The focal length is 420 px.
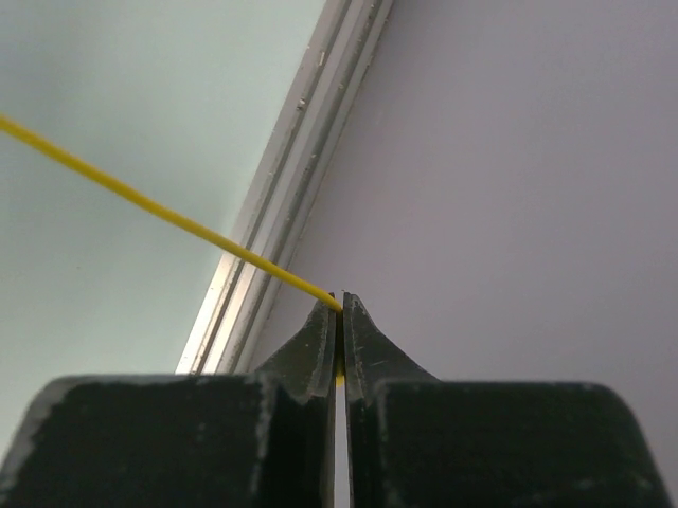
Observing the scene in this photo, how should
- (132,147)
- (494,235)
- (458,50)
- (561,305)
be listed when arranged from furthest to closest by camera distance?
(458,50), (494,235), (561,305), (132,147)

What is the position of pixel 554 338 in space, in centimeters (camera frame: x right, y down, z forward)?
(13.4, 5.2, 26.2)

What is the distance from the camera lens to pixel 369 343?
0.320 feet

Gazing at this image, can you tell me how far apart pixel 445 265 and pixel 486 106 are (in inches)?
4.77

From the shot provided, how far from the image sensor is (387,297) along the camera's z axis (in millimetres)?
321

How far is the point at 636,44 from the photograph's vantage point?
263 mm

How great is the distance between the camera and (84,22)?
0.685 feet

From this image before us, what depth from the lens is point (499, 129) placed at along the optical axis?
0.971 feet

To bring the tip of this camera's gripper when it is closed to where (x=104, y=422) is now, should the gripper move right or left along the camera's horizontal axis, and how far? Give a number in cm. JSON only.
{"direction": "left", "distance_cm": 1.8}

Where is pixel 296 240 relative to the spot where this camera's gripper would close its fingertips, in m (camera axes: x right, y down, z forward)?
(-0.039, -0.030, 0.204)

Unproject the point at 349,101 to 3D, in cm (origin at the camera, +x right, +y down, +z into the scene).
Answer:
(0.4, -13.0, 34.6)

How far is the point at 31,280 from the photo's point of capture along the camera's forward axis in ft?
0.703

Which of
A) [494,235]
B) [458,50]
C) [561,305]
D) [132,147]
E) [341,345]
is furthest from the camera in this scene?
[458,50]

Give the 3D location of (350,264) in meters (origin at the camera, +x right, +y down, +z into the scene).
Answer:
(0.005, 0.006, 0.340)

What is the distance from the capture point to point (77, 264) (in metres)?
0.225

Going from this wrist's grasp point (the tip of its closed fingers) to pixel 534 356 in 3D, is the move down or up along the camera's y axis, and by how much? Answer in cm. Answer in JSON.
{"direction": "down", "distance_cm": 4.8}

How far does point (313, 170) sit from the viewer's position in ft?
1.109

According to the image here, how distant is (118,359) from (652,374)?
0.314 meters

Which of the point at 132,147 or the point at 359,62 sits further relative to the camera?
the point at 359,62

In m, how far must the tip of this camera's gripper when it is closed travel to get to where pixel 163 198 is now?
0.152

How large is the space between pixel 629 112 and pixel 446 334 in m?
0.185

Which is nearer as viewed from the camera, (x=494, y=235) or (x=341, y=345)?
(x=341, y=345)

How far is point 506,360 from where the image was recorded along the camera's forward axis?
274 millimetres

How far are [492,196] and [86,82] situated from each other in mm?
256

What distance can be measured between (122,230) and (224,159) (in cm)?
7.4

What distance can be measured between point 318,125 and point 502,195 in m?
0.150

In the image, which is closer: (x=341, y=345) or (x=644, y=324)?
(x=341, y=345)
